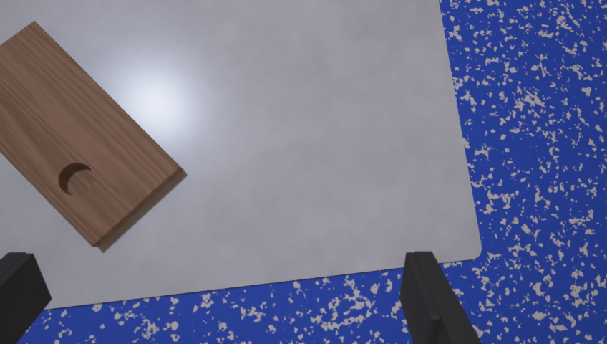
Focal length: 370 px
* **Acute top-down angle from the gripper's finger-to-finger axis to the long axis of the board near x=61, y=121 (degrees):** 44
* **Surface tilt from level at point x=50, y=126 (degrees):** 0
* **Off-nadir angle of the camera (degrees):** 12
